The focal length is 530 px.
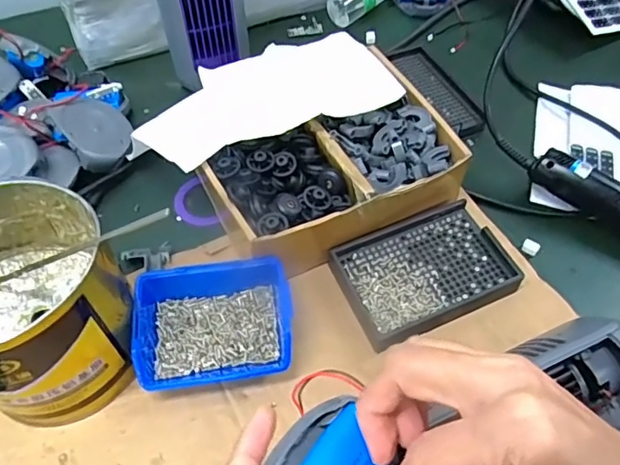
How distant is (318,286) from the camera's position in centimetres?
44.0

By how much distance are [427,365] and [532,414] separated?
4.3 cm

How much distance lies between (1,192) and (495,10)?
0.619 metres

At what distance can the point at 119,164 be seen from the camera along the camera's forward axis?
51.2cm

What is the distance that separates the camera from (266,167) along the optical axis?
43.9 cm

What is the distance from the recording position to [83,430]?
1.224 feet

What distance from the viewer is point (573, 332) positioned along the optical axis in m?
0.407

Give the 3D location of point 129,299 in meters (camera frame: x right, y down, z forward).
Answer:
(-0.128, 0.047, 0.376)

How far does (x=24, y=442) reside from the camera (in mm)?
369

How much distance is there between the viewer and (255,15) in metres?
0.645

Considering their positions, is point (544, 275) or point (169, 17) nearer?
point (544, 275)

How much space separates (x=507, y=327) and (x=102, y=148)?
395mm

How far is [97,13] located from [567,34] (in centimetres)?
55.3

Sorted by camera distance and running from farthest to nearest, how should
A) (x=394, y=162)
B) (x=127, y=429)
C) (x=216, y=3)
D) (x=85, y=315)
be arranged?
(x=216, y=3)
(x=394, y=162)
(x=127, y=429)
(x=85, y=315)

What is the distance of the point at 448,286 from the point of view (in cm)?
42.8

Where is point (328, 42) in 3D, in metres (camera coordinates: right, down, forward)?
(0.019, -0.192, 0.523)

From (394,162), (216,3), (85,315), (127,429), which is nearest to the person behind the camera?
(85,315)

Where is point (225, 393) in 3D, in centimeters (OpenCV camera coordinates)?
(-6.1, 11.8, 39.0)

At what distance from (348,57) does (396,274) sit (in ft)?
0.705

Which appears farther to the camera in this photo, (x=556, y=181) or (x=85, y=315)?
(x=556, y=181)

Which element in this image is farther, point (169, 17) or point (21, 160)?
point (169, 17)

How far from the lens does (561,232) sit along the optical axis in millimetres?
488

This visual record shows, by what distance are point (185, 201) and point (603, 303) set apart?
1.253 ft
